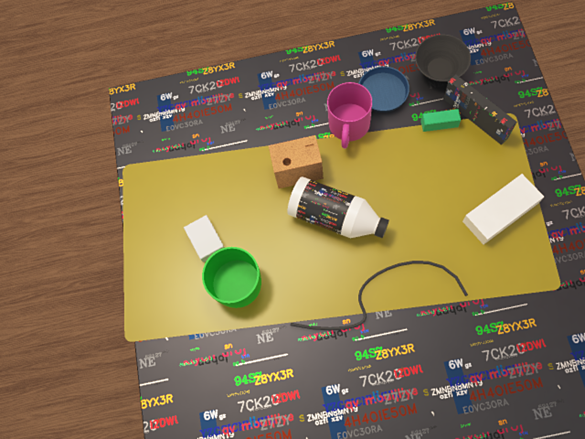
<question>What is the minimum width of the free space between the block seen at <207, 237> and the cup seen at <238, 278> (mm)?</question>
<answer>17</answer>
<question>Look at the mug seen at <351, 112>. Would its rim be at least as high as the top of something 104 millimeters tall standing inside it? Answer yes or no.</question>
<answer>No.</answer>
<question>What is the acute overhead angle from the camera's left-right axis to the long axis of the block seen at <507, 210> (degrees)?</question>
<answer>36</answer>
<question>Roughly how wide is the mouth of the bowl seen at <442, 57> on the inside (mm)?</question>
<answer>88</answer>
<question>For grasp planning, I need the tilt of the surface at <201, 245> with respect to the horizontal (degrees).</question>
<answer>0</answer>
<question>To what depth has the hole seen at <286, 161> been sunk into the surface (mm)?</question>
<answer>18</answer>
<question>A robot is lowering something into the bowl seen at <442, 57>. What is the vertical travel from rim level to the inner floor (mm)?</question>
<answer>33</answer>
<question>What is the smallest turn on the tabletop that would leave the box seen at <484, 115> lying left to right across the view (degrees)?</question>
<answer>46</answer>
